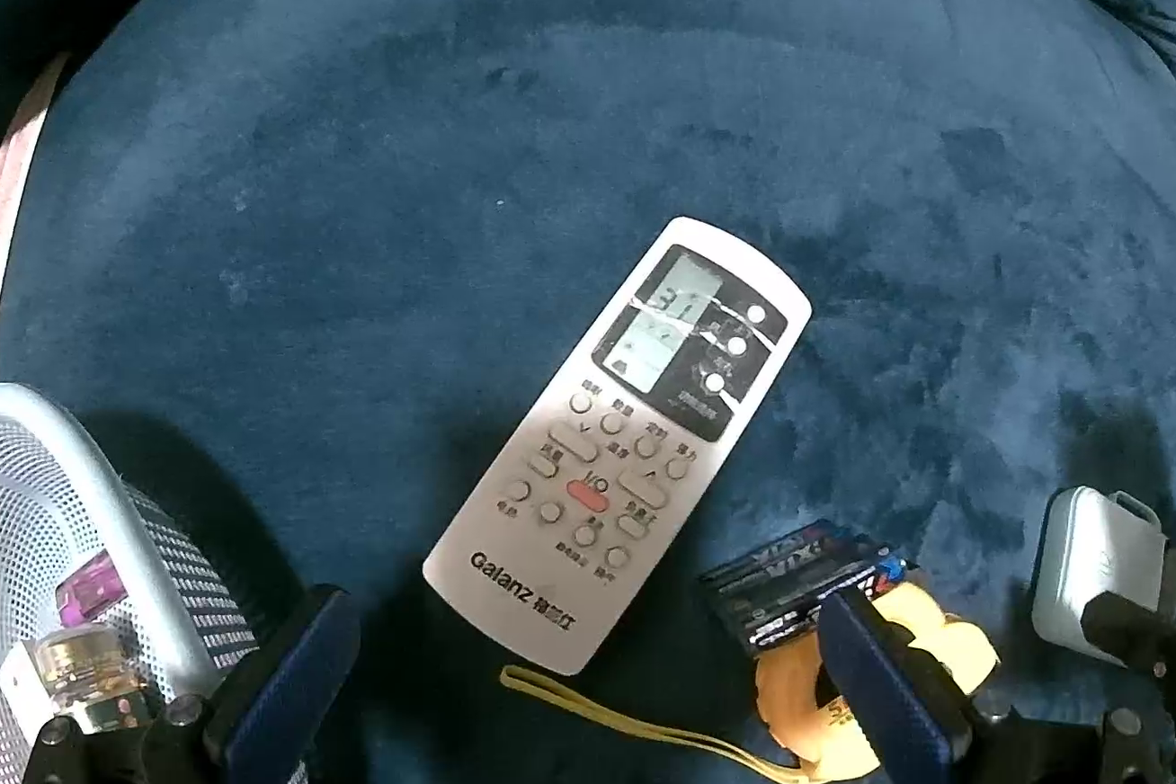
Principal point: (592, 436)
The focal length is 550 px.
Query: Relative to the camera, what is the 3D location of the white Galanz air-conditioner remote? Give three values in centimeters along the axes x right, y down, z forward.
Result: (0.8, 0.2, 15.7)
